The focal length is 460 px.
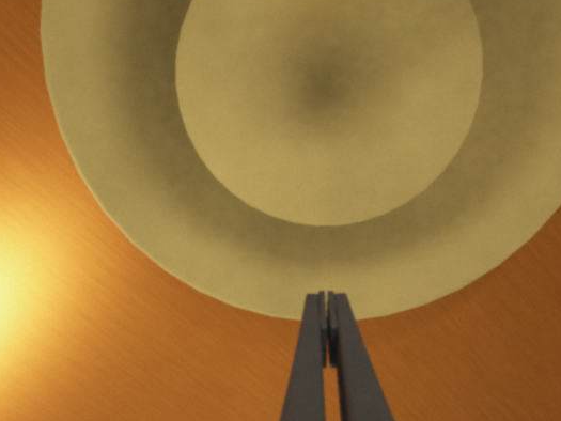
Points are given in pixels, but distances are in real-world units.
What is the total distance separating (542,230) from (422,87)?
4.54 inches

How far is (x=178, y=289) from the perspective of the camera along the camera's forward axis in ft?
0.98

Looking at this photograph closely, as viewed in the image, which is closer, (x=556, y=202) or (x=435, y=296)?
(x=556, y=202)

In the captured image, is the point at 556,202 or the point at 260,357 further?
the point at 260,357

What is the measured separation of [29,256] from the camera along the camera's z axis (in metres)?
0.29

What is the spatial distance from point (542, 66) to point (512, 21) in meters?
0.03

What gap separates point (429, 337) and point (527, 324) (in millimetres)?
64

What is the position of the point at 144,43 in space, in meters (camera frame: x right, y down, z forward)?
(-0.064, -0.079, 0.226)

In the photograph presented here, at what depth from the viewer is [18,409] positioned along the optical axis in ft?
1.18

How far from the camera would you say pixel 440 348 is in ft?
1.01

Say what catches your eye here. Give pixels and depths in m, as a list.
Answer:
- plate (332, 119): 0.240 m

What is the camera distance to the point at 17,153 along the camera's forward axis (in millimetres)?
264

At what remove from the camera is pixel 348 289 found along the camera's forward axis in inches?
10.71

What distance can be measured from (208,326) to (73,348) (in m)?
0.10

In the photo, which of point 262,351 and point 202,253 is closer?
point 202,253

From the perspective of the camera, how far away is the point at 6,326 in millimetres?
322

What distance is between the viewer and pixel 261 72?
23.2 centimetres

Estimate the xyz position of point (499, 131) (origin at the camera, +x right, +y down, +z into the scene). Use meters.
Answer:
(0.112, -0.040, 0.233)
